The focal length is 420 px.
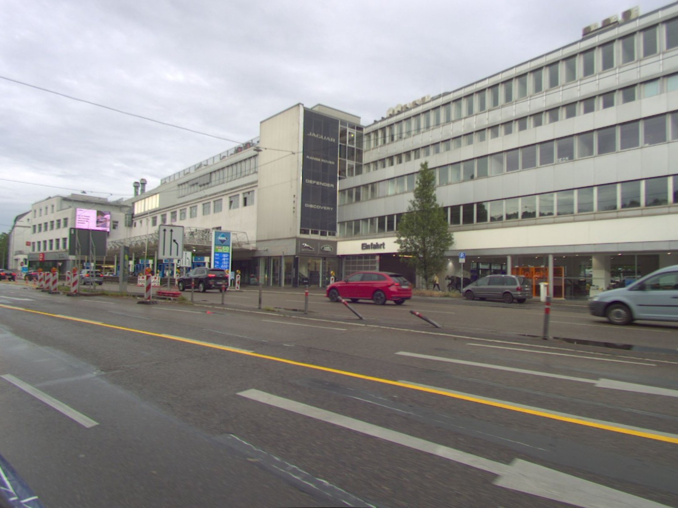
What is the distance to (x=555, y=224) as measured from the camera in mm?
28498

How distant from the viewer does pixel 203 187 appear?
6230 centimetres

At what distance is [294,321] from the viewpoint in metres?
11.9

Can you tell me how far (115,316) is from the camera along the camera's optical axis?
13024mm

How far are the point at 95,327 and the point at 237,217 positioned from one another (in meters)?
44.7

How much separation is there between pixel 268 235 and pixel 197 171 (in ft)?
78.3

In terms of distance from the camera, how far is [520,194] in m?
30.5

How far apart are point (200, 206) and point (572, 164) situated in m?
50.1

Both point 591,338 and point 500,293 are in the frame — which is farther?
point 500,293

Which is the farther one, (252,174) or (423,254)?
(252,174)

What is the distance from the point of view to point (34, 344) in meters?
8.04

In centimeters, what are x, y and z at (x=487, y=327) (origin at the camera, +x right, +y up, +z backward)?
(393, -189, -1130)

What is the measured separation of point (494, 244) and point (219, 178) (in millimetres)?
42263

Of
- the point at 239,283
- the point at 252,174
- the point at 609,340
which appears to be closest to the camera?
the point at 609,340

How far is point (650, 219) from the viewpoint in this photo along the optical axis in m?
24.4

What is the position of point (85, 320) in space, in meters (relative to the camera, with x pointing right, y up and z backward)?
(-7.28, -1.84, -11.98)

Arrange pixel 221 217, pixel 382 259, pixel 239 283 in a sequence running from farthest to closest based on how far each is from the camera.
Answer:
pixel 221 217 > pixel 382 259 > pixel 239 283

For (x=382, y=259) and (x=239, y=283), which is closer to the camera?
(x=239, y=283)

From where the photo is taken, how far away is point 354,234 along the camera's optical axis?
149ft

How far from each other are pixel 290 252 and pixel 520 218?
22.2 m

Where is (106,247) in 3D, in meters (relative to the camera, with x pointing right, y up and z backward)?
(-13.68, 0.37, -24.53)

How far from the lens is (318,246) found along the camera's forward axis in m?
45.5

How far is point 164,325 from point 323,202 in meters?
36.3
